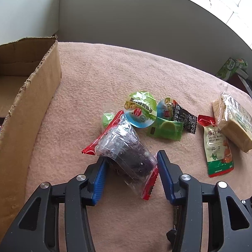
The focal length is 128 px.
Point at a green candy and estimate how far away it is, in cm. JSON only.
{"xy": [164, 129], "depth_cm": 14.8}
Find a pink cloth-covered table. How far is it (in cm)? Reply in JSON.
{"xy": [114, 69], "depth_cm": 19.0}
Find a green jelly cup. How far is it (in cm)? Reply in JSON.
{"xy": [141, 107], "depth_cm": 14.2}
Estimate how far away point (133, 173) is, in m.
0.097
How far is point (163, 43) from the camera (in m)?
0.607
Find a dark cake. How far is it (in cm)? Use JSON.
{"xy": [124, 148], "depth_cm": 9.9}
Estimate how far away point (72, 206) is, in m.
0.049
